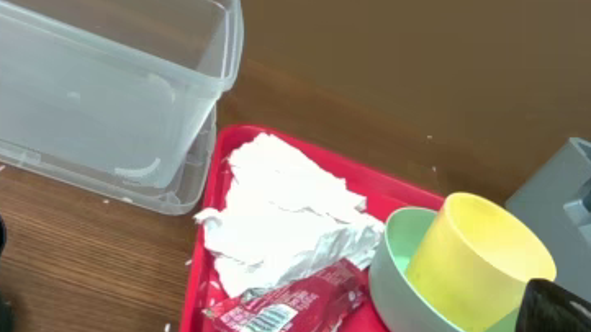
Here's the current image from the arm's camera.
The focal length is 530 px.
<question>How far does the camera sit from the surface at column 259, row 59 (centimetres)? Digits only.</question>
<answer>61.7</answer>
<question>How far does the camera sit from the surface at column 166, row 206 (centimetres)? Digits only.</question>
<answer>35.3</answer>
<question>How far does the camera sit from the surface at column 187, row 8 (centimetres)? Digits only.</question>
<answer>44.6</answer>
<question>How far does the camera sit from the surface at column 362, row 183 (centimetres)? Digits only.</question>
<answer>49.2</answer>
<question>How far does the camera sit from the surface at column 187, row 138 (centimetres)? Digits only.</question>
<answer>33.6</answer>
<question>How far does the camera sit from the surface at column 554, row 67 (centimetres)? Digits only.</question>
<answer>64.8</answer>
